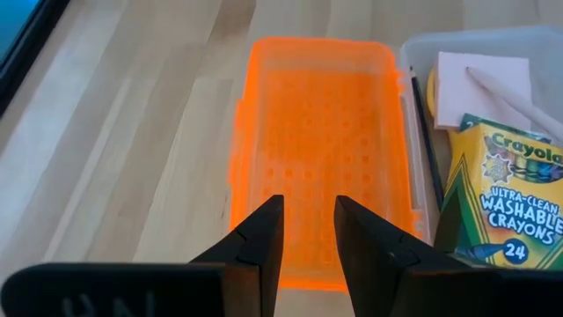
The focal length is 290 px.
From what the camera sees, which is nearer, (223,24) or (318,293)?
(318,293)

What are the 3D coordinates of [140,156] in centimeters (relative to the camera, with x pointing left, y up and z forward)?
(15.0, 0.6, 29.7)

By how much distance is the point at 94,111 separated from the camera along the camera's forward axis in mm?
327

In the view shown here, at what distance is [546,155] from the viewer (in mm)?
201

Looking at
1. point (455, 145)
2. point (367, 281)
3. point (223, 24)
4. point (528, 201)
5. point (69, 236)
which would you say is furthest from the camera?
point (223, 24)

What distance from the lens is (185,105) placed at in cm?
31.1

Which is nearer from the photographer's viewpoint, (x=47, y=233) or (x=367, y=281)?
(x=367, y=281)

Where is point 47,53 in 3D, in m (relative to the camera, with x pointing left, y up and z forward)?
(0.314, 0.144, 0.374)

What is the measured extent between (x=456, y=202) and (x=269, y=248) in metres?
0.187

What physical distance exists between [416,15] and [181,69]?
0.887 feet

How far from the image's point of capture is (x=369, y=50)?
263 millimetres

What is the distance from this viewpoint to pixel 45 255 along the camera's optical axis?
0.275m

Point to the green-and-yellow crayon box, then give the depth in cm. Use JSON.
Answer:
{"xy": [506, 198], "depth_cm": 19.3}

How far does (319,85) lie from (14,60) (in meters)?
0.381

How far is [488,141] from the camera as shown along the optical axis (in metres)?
0.205

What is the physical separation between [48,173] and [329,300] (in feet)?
1.044

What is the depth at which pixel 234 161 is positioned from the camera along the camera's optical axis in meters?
0.234

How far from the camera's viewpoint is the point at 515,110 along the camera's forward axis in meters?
0.236
